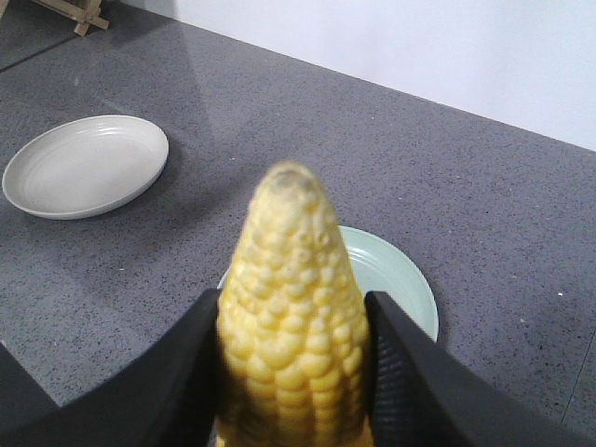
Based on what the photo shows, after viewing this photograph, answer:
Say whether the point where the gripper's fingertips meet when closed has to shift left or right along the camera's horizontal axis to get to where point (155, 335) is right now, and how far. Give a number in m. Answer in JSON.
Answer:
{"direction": "left", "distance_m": 0.132}

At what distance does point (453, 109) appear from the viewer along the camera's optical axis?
0.670 m

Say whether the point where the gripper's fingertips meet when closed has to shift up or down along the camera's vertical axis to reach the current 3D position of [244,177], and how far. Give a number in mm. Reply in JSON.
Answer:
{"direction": "up", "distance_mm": 68}

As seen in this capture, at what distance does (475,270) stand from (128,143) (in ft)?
1.556

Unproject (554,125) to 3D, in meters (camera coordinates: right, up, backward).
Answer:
(0.332, 0.106, -0.601)

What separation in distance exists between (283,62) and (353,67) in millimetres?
129

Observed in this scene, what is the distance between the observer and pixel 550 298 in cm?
43.8

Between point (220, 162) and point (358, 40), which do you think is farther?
point (358, 40)

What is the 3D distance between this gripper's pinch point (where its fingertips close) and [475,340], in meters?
0.341

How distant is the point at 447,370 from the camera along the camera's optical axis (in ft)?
0.264

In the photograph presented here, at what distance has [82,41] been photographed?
89.9 centimetres

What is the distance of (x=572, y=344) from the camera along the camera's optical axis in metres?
0.404

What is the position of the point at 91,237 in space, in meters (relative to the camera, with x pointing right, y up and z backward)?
(-0.234, -0.035, -0.525)

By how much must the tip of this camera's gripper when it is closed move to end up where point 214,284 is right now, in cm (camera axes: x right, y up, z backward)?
(-8.5, -4.9, -34.8)

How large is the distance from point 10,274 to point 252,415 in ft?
1.627

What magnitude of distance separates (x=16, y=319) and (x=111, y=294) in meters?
0.090

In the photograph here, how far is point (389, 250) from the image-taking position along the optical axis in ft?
1.492

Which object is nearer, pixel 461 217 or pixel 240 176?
pixel 461 217

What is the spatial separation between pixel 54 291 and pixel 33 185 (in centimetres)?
17.9

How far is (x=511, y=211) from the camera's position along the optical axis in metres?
0.520

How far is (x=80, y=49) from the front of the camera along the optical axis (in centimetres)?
87.4

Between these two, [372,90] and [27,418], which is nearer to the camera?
[27,418]

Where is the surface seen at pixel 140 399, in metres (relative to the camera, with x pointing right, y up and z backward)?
(-0.023, -0.029, -0.068)

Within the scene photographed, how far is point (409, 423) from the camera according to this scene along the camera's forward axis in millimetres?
79

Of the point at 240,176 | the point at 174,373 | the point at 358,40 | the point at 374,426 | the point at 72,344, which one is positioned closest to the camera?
the point at 174,373

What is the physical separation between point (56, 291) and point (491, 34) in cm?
58.7

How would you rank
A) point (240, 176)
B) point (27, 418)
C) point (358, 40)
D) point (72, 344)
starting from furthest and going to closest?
point (358, 40) > point (240, 176) > point (72, 344) > point (27, 418)
